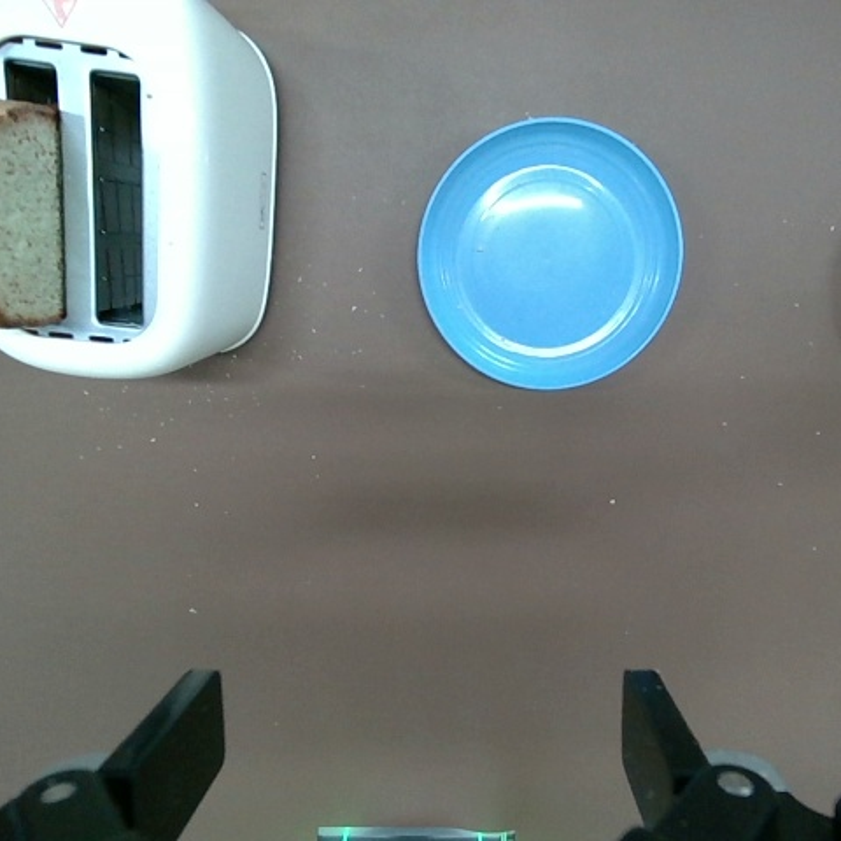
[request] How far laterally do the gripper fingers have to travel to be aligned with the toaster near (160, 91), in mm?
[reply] 148 millimetres to the left to line up with the toaster near (160, 91).
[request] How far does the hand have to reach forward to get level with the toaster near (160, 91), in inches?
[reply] I'd say 7.8 inches.
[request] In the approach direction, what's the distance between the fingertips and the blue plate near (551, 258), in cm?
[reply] About 37.4 centimetres, forward only.
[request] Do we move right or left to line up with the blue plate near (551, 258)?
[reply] The answer is right.
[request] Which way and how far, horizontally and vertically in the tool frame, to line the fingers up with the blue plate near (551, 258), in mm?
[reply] The in-plane displacement from the gripper axis to the blue plate near (551, 258) amounts to 73 millimetres to the right and 161 millimetres up.
